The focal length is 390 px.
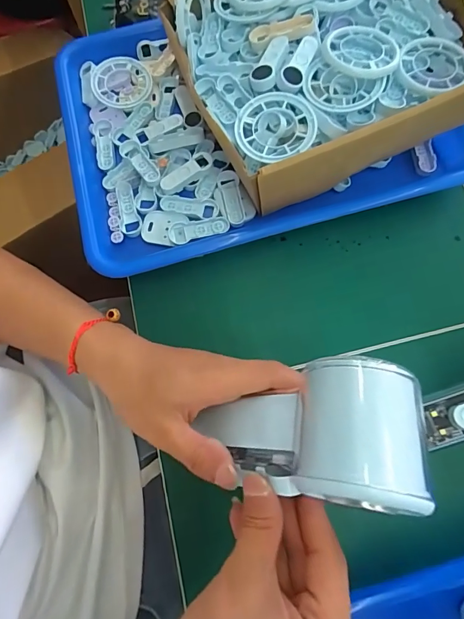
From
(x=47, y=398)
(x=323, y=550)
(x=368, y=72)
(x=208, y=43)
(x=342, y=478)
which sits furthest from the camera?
(x=47, y=398)

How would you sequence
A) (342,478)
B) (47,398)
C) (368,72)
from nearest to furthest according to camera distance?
1. (342,478)
2. (368,72)
3. (47,398)

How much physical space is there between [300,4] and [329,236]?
18.6 cm

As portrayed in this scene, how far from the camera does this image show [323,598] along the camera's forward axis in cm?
18.4

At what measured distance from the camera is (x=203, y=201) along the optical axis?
32.7 cm

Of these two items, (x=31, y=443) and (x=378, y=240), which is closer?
(x=31, y=443)

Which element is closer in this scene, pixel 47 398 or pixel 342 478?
pixel 342 478

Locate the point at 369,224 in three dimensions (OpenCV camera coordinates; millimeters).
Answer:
(114, -73, 323)

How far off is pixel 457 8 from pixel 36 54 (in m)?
0.67

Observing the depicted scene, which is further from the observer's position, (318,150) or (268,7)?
(268,7)

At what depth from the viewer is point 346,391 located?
187 mm

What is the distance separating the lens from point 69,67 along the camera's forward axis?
1.124ft

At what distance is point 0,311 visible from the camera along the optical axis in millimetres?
287

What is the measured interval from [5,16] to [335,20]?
0.77 metres

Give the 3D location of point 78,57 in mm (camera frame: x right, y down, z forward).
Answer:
(-150, -247, 344)

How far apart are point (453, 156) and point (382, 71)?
4.29 inches

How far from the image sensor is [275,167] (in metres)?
0.25

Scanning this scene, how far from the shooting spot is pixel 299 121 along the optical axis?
27.3 centimetres

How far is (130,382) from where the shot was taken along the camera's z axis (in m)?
0.24

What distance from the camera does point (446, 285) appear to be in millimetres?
325

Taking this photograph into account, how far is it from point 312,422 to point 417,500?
1.89 inches

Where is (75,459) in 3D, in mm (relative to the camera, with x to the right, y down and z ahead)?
(-120, 111, 313)

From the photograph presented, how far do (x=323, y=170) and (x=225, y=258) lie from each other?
0.10 meters
